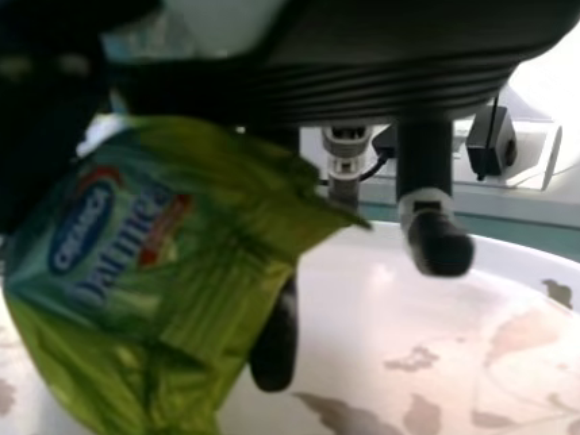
Which is farther away in this picture, pixel (11, 414) or the black plug @ (494, 141)?
The black plug @ (494, 141)
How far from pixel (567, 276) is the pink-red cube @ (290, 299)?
This image doesn't seem to have a pink-red cube in it.
Is it the case that pixel (376, 273) lies farther from the camera than pixel (431, 304)?
Yes
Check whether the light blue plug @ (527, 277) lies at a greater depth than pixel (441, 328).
The camera can't see the light blue plug from here.
